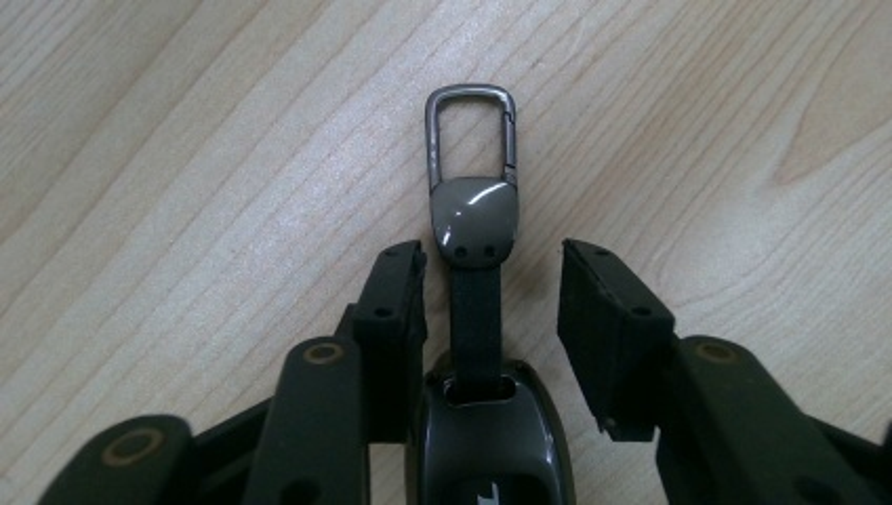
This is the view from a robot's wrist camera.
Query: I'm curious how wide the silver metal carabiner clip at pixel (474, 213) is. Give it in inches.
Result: 0.8
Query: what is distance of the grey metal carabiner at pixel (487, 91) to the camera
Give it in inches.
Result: 4.2
